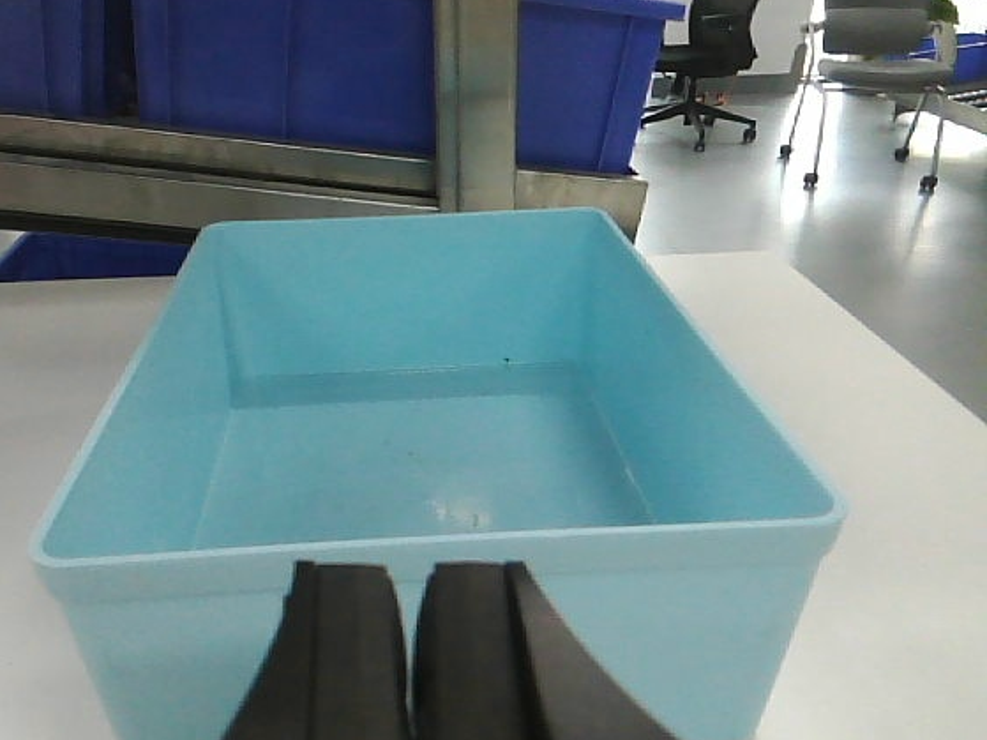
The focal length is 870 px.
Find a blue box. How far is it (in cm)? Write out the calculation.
Location: (652, 627)
Edges: (48, 514), (804, 459)
Apparent size = √((804 - 48)² + (514 - 459)²) = 758 px
Actual size ≈ 24.5 cm
Depth = focal length × actual size / apparent size = 870 × 24.5 / 758 = 28.1 cm
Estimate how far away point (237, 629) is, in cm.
27.0
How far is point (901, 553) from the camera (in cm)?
41.3
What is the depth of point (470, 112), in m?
0.67
